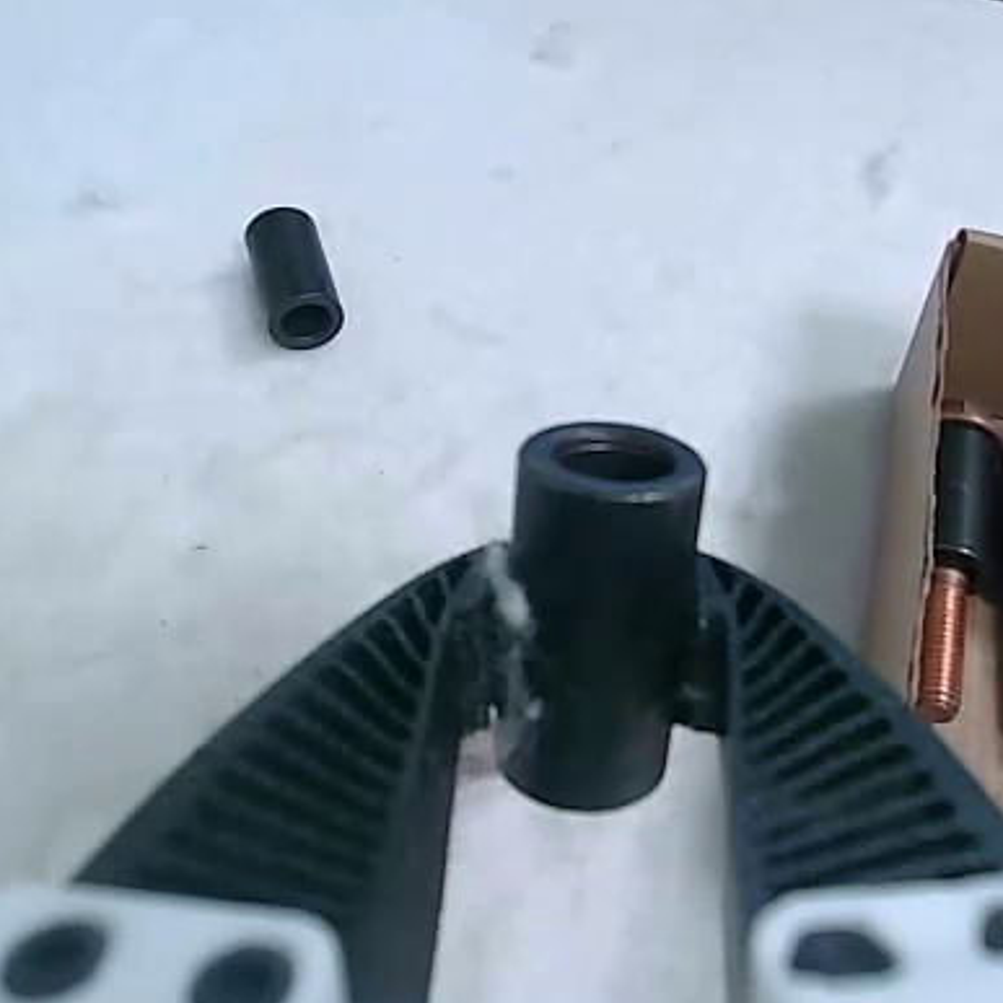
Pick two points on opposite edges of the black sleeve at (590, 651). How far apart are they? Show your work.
True size ≈ 4.3 cm
Endpoints: (582, 810), (603, 422)
Apparent size = √((603 - 582)² + (810 - 422)²) = 389 px
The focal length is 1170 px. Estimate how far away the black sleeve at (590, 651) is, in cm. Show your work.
Distance from the camera = focal length × true size / apparent size = 1170 × 4.3 / 389 = 12.9 cm
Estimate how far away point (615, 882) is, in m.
0.21
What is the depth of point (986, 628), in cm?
24.2
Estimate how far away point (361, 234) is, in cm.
30.9
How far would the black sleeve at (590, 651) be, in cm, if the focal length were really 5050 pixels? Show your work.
Distance from the camera = focal length × true size / apparent size = 5050 × 4.3 / 389 = 55.8 cm
